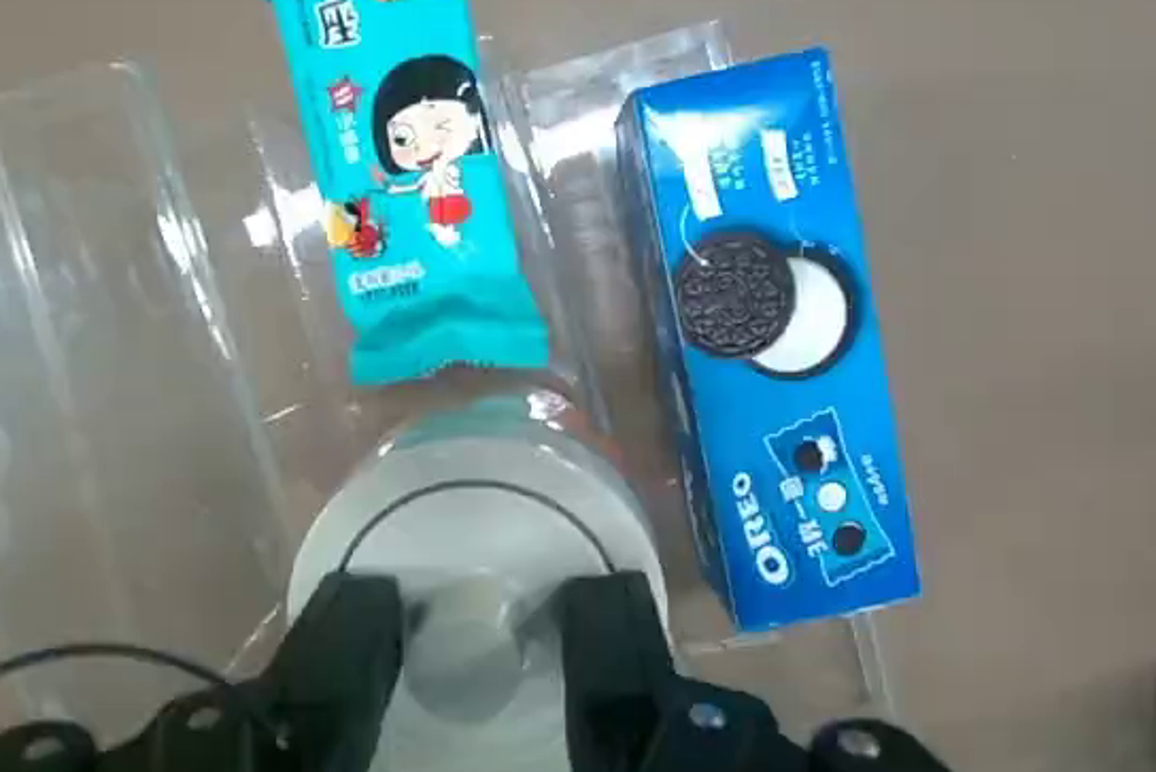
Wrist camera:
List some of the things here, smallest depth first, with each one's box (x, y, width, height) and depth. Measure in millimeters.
blue Oreo box: [618, 49, 302, 581], 248 mm
clear plastic tray: [508, 23, 387, 711], 325 mm
clear plastic tray: [181, 77, 425, 463], 327 mm

